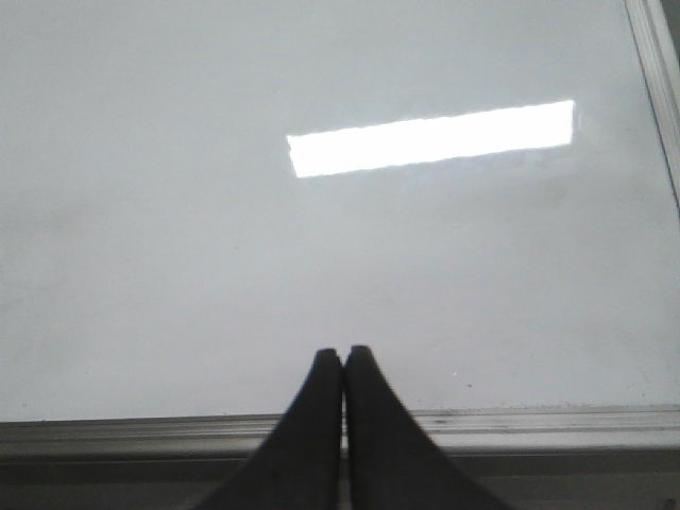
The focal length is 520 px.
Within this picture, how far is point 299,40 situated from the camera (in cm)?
34.1

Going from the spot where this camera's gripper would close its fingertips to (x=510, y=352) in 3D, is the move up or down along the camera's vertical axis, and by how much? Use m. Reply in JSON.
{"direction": "down", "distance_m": 0.023}

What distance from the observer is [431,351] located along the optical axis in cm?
27.1

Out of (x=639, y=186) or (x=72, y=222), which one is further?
(x=72, y=222)

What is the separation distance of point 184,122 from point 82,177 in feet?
0.239

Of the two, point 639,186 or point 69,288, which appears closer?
point 639,186

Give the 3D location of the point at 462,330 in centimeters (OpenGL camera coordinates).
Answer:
(6.2, -4.5, -27.2)

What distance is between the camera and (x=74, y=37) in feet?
1.198

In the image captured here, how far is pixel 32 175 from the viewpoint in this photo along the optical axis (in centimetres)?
33.7

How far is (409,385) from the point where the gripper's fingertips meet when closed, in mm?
159

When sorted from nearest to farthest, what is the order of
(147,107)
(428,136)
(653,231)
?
(653,231), (428,136), (147,107)

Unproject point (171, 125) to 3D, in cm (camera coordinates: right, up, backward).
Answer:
(-11.1, 7.6, -33.5)

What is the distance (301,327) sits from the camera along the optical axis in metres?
0.284

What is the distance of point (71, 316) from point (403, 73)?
24.5 cm

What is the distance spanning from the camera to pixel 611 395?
254 mm

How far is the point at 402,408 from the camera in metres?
0.087

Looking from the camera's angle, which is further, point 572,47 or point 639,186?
point 572,47

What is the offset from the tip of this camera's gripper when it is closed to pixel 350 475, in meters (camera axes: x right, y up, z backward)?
(0.000, -0.010, 0.022)

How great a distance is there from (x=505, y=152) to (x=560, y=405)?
13.9 centimetres

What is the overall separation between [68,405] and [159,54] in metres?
0.227

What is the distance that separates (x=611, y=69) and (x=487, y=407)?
206 mm

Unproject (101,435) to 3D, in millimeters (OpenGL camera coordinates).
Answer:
(-129, -101, -278)

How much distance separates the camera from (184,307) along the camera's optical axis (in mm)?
296

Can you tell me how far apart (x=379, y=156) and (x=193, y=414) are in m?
0.177

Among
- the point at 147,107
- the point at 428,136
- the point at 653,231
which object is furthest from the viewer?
the point at 147,107

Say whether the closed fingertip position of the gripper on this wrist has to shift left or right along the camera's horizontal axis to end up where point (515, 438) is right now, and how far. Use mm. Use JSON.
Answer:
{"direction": "right", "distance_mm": 81}

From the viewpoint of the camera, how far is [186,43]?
1.154ft
